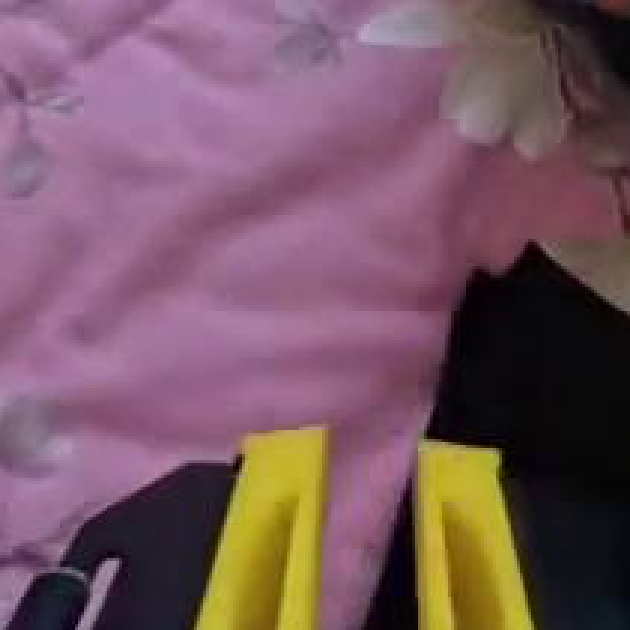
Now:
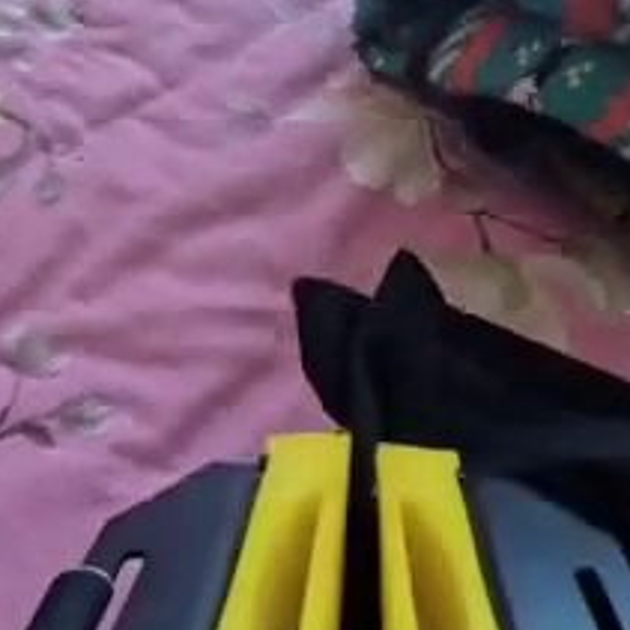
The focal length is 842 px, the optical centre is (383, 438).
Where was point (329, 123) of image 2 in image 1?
[425, 51]
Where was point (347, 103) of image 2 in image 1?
[444, 8]
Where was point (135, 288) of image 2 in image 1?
[161, 323]
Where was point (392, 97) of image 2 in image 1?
[504, 0]
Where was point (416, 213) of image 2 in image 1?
[539, 177]
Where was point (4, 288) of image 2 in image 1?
out of view
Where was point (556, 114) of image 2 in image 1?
out of view
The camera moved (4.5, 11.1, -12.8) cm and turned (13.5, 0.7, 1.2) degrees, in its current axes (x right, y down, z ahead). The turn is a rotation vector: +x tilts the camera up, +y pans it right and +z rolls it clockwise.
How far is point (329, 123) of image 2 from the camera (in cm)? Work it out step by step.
In image 1: (425, 51)
Lens distortion: too large to triangulate
Depth by eye ≈ 52.4 cm
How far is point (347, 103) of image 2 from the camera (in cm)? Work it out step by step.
In image 1: (444, 8)
Lens distortion: too large to triangulate
Depth by eye ≈ 53.8 cm
